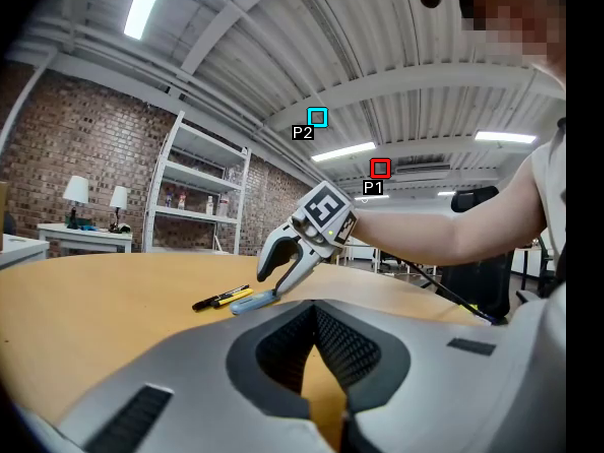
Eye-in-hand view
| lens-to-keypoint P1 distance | 354 cm |
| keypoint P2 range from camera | 224 cm |
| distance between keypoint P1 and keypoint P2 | 248 cm |
